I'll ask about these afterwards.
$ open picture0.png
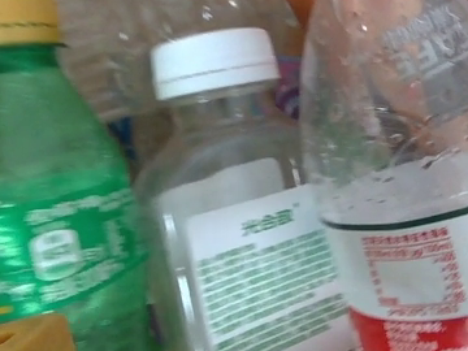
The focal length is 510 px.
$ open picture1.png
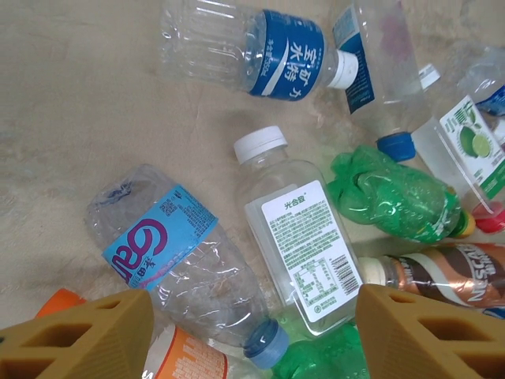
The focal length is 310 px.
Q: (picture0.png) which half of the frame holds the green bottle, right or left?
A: Left.
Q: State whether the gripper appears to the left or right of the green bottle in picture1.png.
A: Left.
